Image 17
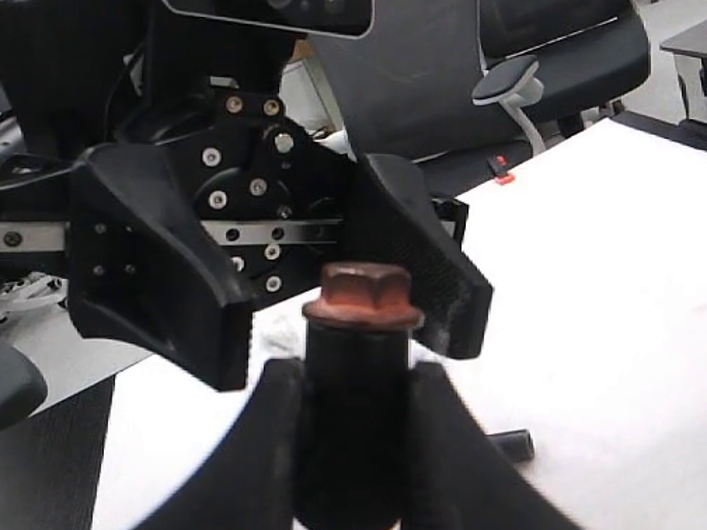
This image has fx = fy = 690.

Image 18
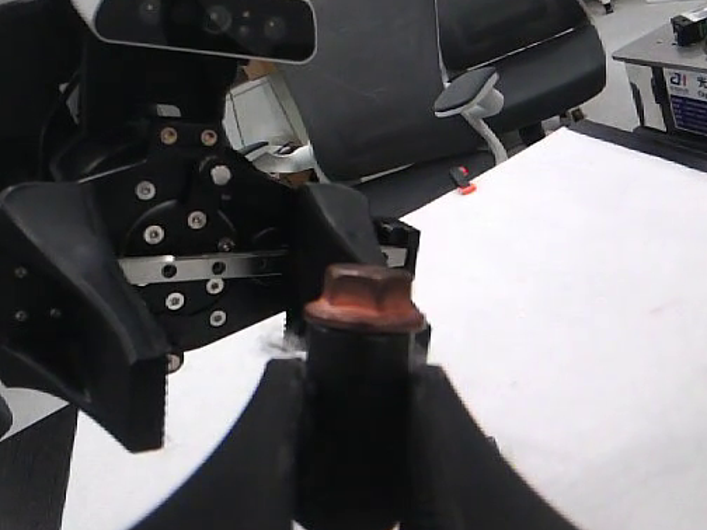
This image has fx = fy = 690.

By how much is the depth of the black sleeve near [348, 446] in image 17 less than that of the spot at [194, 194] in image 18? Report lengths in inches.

4.0 inches

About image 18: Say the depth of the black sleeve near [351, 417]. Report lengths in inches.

4.0 inches

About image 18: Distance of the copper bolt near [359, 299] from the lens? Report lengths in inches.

4.0 inches

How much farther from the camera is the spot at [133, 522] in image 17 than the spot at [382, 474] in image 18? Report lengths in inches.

16.6 inches

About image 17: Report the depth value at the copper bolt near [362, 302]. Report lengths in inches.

4.0 inches

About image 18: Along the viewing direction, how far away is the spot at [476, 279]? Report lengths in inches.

23.6 inches

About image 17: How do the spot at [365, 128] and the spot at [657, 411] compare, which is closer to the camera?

the spot at [657, 411]

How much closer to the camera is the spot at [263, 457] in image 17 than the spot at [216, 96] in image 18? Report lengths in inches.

5.1 inches

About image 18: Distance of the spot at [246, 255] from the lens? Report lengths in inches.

8.3 inches

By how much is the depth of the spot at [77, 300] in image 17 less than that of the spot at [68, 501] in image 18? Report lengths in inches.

16.3 inches

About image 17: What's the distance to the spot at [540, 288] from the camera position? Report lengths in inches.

21.7 inches

